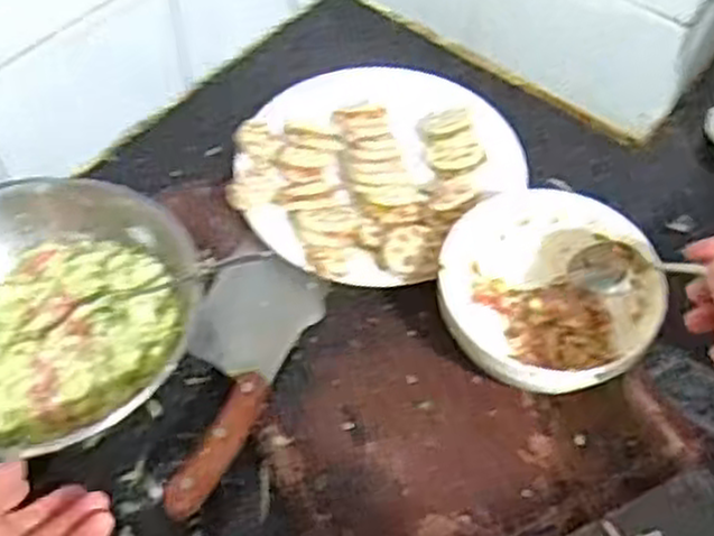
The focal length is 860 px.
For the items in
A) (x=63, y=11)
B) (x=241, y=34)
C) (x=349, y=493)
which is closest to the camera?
(x=349, y=493)

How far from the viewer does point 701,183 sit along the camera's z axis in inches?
30.56

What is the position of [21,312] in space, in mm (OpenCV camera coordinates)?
(-250, 33, 652)

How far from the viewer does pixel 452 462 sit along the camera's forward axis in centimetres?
59.6

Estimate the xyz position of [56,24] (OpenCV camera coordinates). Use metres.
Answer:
(-0.234, -0.190, 0.680)

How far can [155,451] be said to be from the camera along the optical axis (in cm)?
63.0

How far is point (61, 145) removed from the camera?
29.54 inches

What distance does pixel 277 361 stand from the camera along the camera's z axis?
635 millimetres

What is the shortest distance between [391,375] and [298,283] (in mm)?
104

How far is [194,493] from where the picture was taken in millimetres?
553

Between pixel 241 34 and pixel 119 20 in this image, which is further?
pixel 241 34

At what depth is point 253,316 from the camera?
660mm

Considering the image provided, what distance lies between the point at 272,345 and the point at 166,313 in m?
0.081

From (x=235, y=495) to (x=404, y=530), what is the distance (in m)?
0.122

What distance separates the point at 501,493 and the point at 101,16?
1.609ft

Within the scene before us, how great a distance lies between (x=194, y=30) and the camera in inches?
31.60

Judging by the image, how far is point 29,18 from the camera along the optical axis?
0.660m

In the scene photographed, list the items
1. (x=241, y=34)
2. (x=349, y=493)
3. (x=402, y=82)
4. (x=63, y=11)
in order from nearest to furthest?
(x=349, y=493), (x=63, y=11), (x=402, y=82), (x=241, y=34)

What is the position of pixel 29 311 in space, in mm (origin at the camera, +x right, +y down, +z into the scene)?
(-243, 32, 651)

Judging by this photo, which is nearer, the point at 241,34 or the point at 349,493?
the point at 349,493

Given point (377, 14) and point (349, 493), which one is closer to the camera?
point (349, 493)

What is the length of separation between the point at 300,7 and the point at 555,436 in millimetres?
530

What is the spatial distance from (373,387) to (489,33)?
0.403 metres
